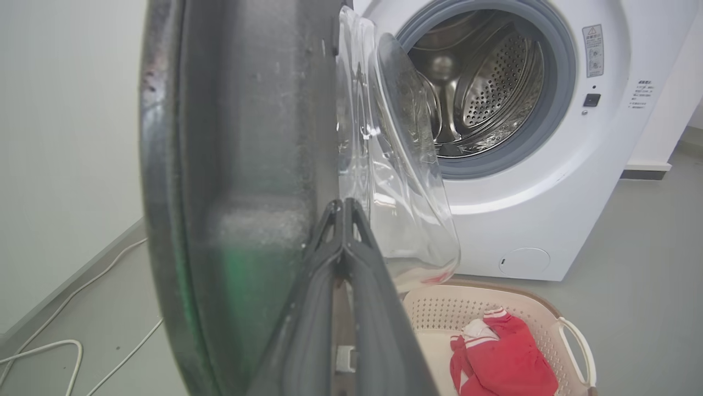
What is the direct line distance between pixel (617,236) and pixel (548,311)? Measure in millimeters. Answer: approximately 584 millimetres
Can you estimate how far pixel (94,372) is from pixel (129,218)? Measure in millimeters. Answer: approximately 471 millimetres
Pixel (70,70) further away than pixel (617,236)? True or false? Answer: false
